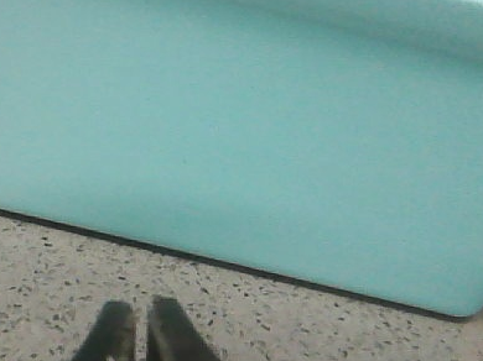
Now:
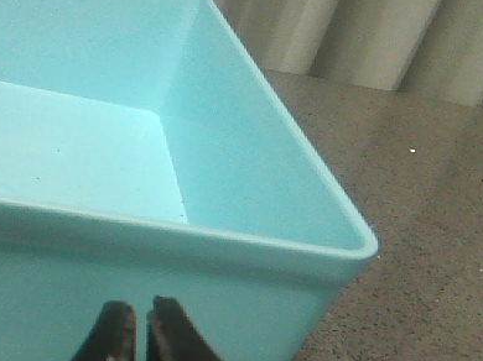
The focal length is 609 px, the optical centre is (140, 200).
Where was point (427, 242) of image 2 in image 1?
out of view
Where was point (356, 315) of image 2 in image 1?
out of view
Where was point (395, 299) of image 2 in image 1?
out of view
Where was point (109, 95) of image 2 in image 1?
hidden
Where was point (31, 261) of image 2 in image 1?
[285, 38]
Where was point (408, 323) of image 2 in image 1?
out of view
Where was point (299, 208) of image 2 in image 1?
out of view
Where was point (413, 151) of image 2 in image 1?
out of view
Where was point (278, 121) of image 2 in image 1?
out of view
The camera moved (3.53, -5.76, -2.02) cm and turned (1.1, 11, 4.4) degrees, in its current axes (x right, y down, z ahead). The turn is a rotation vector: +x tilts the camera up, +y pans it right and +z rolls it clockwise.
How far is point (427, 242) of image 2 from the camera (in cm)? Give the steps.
Same point in image 1: out of view, so can't triangulate
Depth ≈ 43.4 cm
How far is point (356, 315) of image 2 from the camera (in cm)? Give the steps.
Same point in image 1: out of view, so can't triangulate
Depth ≈ 33.8 cm
